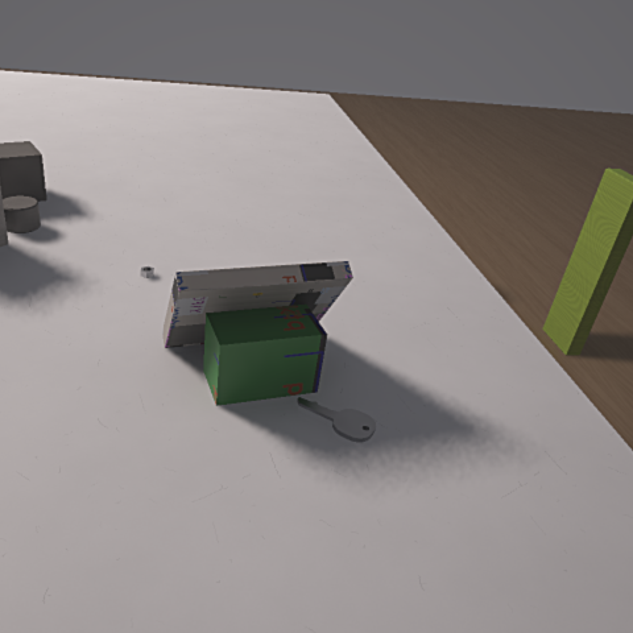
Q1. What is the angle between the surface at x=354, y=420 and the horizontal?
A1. 0°

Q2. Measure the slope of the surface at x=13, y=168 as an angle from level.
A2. 90°

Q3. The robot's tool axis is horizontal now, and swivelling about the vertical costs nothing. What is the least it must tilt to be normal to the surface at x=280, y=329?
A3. 90°

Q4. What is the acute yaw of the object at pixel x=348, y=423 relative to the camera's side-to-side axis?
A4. 28°

